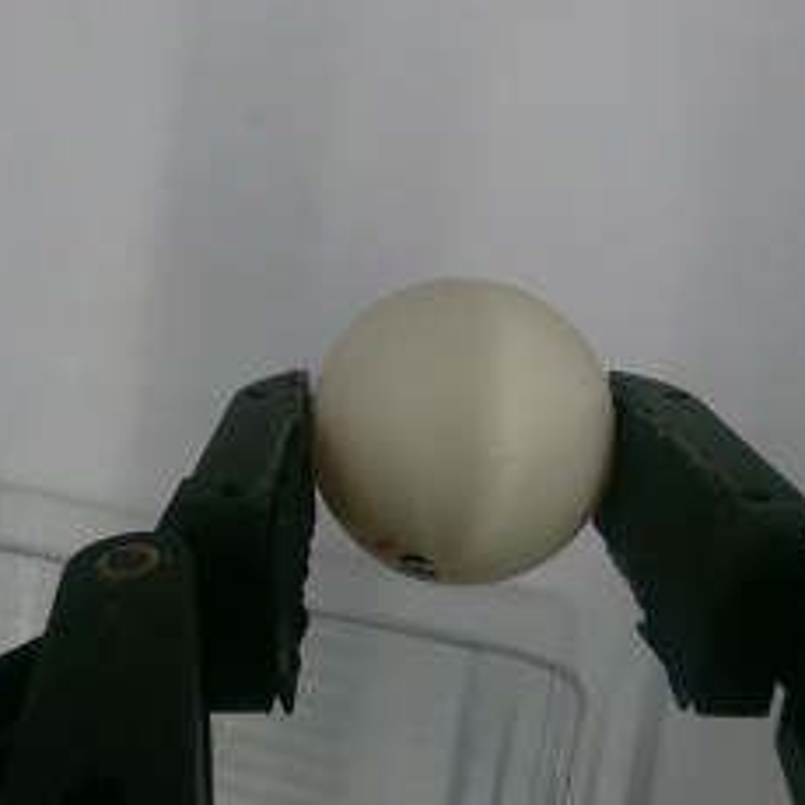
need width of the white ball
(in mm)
34 millimetres.

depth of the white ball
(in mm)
76 millimetres.

